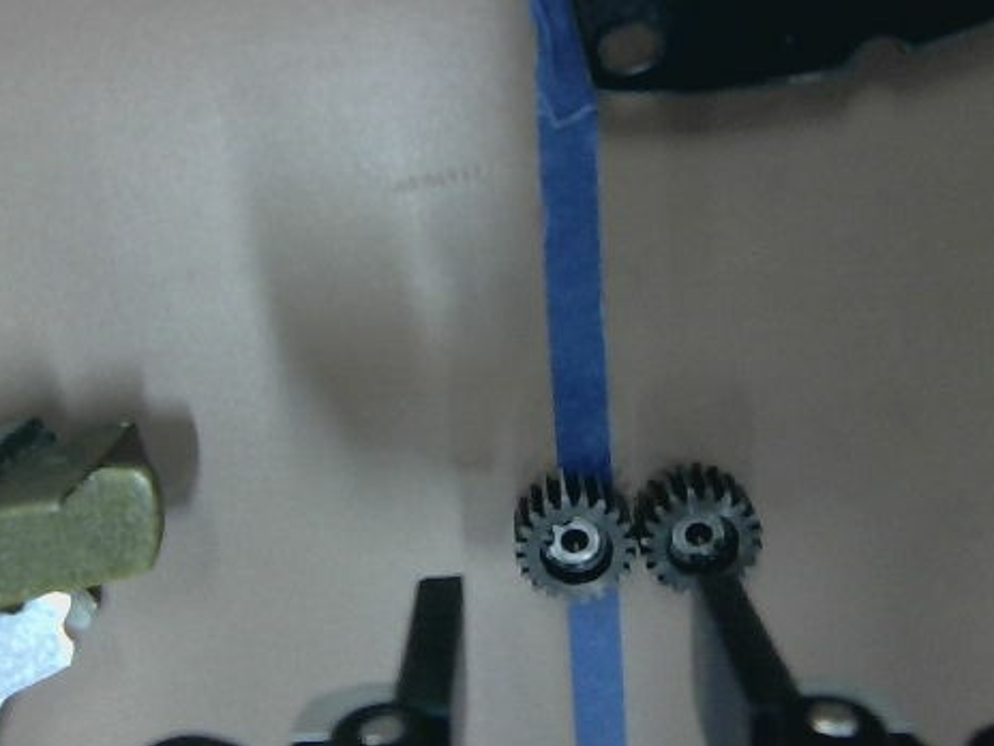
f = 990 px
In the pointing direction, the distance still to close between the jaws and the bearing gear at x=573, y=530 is 0.021 m.
